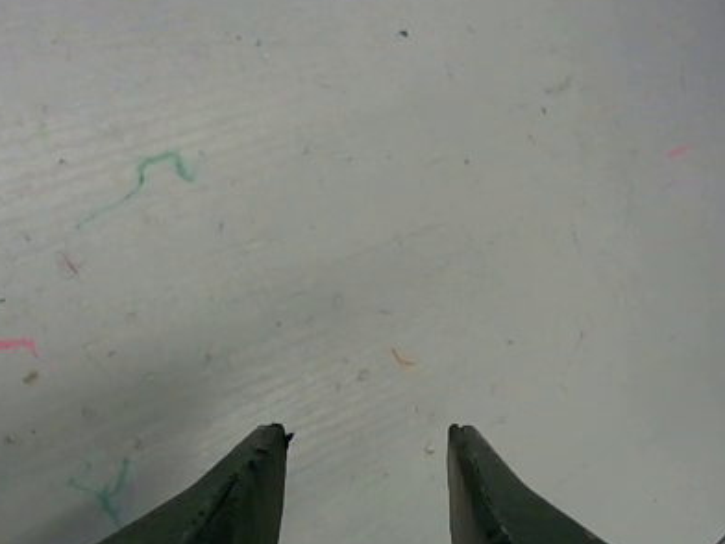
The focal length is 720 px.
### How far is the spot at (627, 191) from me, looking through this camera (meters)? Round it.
Around 0.30 m

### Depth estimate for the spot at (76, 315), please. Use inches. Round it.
Around 7 in

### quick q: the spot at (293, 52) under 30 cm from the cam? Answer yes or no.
Yes

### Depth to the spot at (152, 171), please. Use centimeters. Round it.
Around 20 cm

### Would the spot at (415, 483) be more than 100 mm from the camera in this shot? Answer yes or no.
Yes

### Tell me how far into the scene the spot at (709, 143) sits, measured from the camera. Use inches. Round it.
Around 13 in

